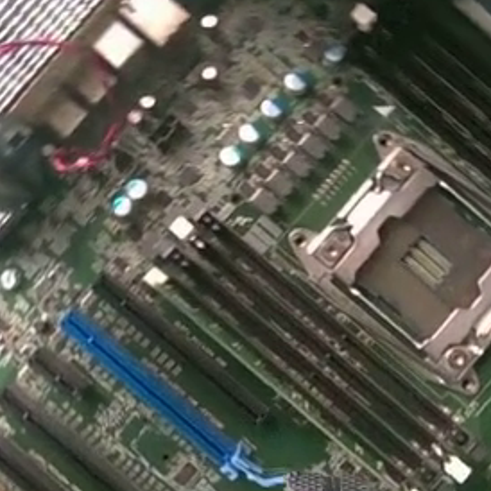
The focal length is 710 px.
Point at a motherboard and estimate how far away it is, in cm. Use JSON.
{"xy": [352, 253], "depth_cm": 29.4}
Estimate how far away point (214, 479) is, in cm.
29.9
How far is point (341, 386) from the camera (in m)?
0.30
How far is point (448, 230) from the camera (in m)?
0.30
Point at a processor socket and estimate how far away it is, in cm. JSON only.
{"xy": [438, 262], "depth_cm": 30.1}
